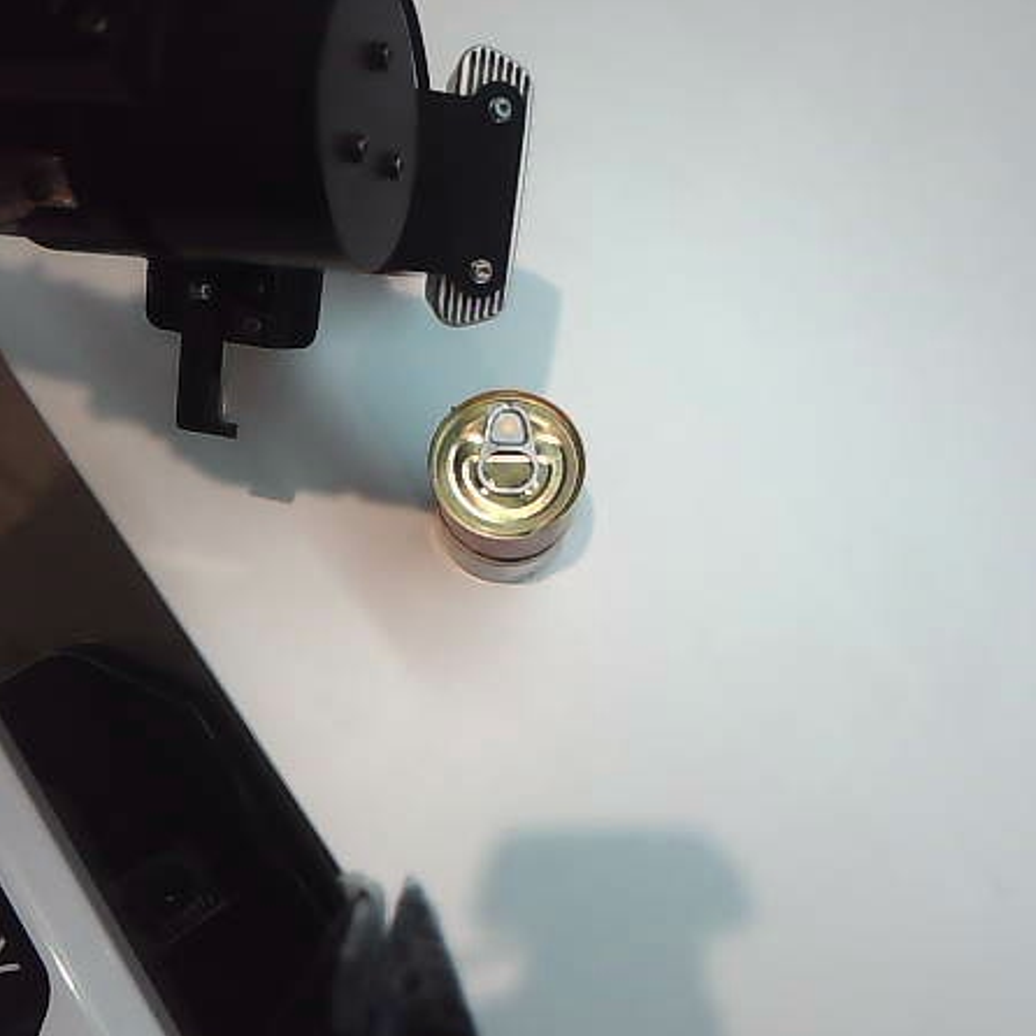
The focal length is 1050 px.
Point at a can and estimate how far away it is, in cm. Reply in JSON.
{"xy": [505, 451], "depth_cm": 36.2}
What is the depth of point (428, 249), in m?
0.31
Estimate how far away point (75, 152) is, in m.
0.20
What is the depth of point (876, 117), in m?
0.49
